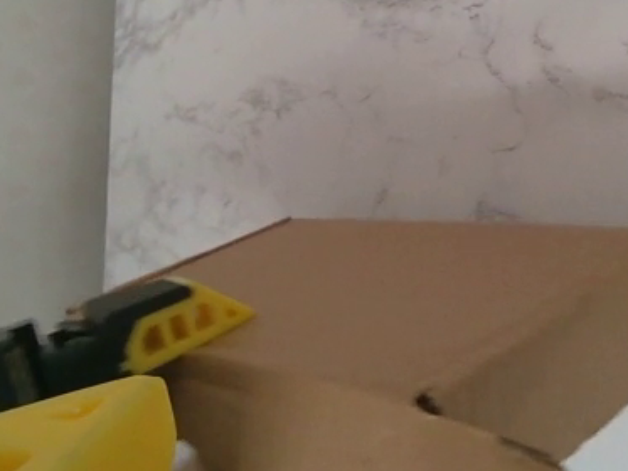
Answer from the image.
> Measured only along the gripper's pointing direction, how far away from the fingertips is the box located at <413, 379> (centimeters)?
6.4
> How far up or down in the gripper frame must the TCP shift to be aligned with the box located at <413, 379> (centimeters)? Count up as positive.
-5.4
